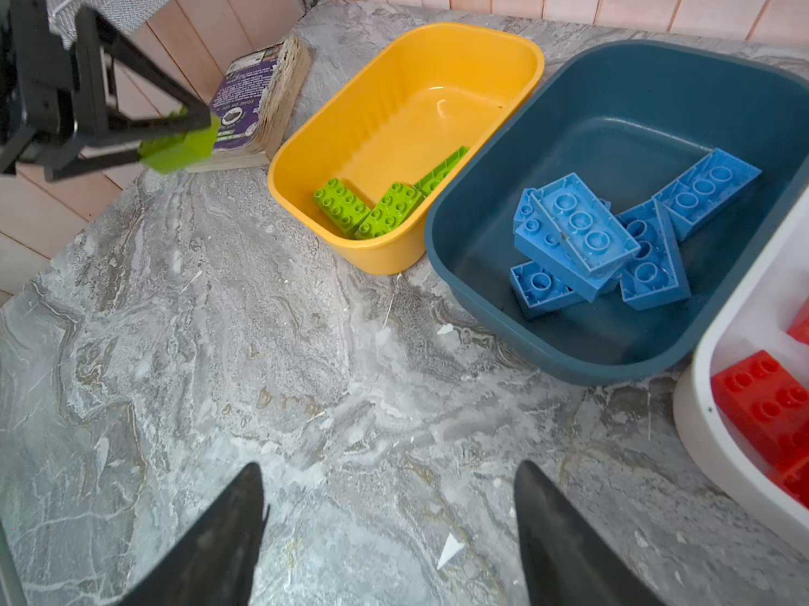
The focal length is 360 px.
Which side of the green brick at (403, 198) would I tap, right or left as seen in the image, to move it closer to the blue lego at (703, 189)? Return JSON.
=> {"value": "left"}
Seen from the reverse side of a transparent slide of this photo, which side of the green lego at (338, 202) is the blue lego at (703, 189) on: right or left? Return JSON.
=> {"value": "left"}
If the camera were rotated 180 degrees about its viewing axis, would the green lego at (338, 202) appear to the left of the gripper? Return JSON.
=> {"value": "no"}
